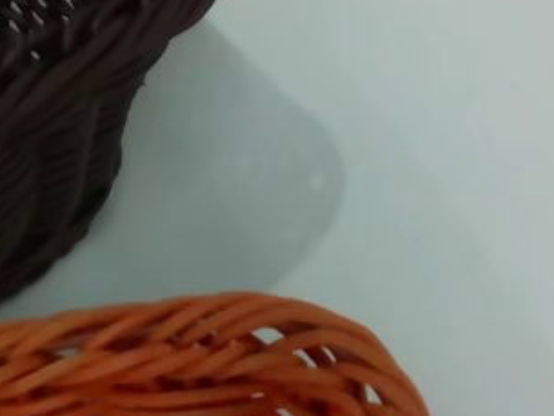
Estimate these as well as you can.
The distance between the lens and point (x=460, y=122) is 32 cm.
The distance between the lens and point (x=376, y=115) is 33 cm.
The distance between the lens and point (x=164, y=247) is 30 cm.
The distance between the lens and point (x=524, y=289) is 29 cm.
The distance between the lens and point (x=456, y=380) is 28 cm.
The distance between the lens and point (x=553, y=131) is 32 cm.
